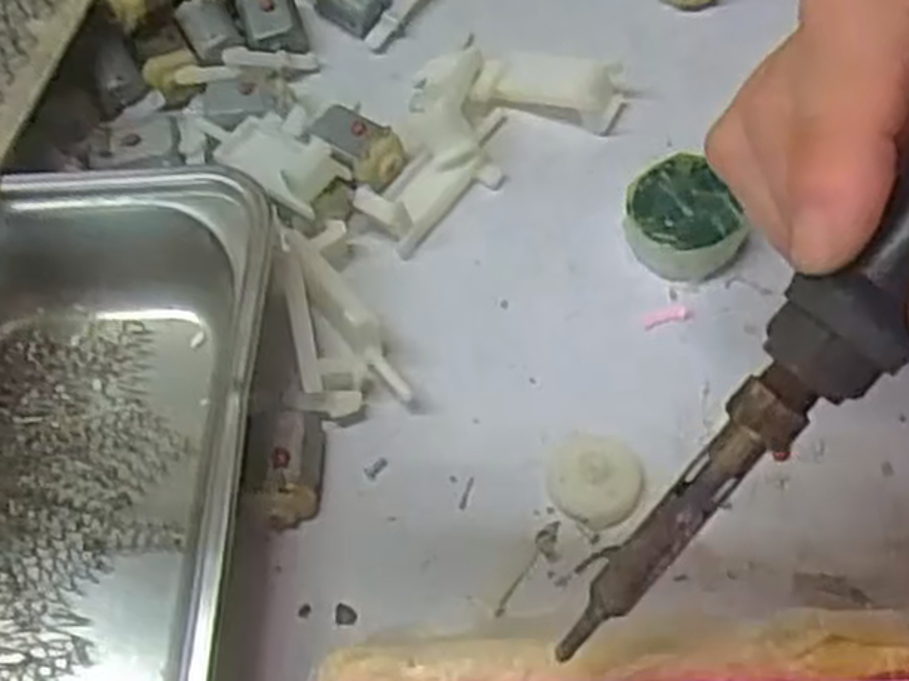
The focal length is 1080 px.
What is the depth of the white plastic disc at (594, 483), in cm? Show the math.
Endpoints: (545, 483), (644, 483)
Actual size ~ 2.5 cm
Size in pixels = 644 - 545 = 99 px
Depth = focal length * actual size / size in pixels = 1080 * 2.5 / 99 = 27.3 cm
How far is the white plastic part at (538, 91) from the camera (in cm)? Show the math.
Endpoints: (481, 68), (623, 104)
Actual size ~ 4.6 cm
Size in pixels = sqrt((623 - 481)**2 + (104 - 68)**2) = 146 px
Depth = focal length * actual size / size in pixels = 1080 * 4.6 / 146 = 34.0 cm
